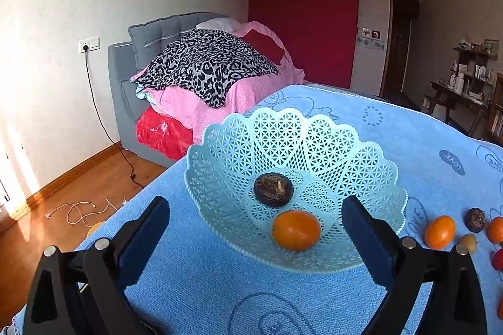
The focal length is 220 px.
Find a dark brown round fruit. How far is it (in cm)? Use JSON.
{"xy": [273, 190], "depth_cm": 20.2}
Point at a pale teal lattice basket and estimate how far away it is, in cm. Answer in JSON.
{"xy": [326, 140], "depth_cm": 27.2}
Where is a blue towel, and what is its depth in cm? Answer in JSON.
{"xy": [203, 287], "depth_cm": 13.2}
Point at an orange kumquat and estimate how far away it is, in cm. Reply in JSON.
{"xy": [296, 230], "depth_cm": 15.7}
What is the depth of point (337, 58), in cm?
305.1
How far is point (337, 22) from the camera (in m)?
2.84
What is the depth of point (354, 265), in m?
0.11
